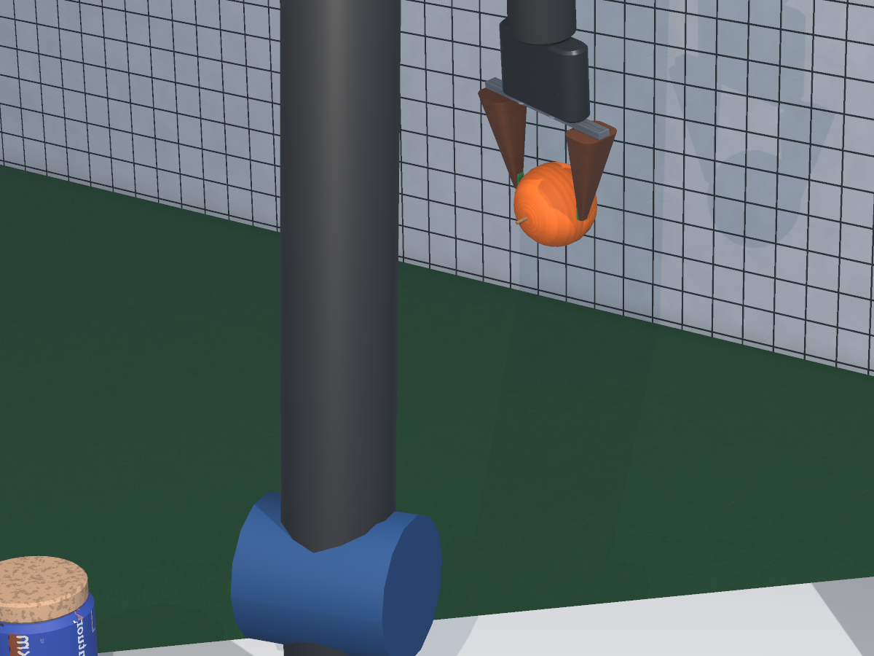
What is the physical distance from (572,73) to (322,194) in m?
0.368

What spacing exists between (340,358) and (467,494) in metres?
2.224

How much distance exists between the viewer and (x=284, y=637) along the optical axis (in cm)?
195.9

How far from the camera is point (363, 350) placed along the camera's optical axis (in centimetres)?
189.5

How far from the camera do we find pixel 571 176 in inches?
88.59

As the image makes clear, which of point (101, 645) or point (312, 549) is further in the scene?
point (101, 645)

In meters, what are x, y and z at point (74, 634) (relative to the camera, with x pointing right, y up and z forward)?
(-0.243, -0.205, 2.008)

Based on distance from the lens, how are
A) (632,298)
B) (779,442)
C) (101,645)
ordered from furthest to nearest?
1. (632,298)
2. (779,442)
3. (101,645)

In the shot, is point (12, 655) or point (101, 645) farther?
point (101, 645)

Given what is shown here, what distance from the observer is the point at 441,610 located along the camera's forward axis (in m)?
3.768

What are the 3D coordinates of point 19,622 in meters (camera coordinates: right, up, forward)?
(-0.278, -0.196, 1.993)

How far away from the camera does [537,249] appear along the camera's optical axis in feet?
15.810

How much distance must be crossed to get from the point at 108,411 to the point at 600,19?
0.968 meters

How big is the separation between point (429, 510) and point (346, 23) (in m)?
2.266

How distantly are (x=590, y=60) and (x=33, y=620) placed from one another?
9.072 feet

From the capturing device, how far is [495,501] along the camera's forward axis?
4.081 meters

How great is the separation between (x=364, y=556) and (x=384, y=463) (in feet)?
0.201

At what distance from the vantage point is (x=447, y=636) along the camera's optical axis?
2.182 m

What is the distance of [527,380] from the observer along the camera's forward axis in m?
4.497

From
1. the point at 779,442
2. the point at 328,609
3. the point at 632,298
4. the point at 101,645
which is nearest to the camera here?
the point at 328,609

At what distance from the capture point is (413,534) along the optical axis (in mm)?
1944

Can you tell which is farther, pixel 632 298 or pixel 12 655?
pixel 632 298

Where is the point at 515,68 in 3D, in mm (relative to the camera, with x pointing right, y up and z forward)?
(58, 192, 2217)
